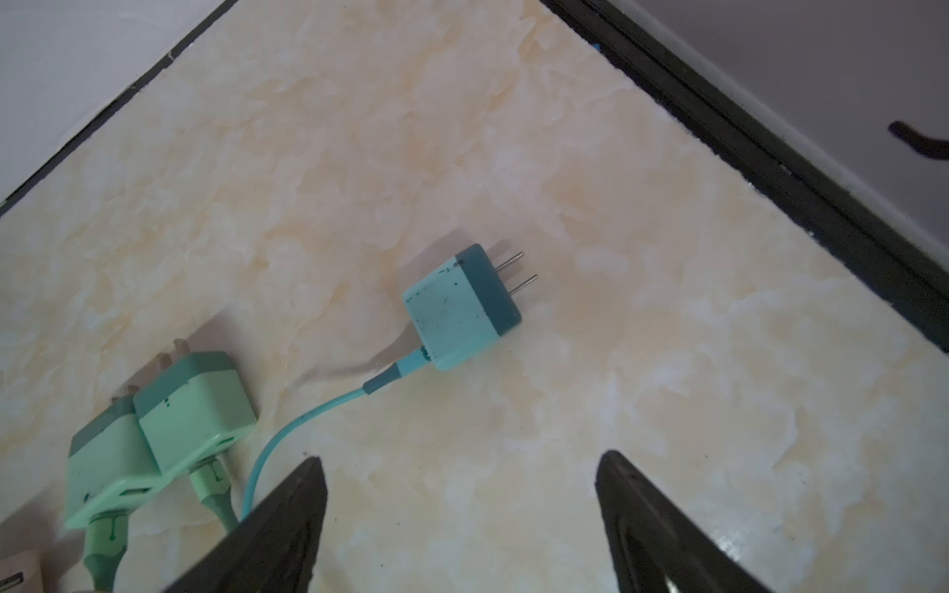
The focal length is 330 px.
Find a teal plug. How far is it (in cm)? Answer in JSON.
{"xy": [459, 303], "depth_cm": 15.2}
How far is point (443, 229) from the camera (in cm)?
18.7
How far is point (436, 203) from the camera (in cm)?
19.0
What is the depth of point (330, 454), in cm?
17.5
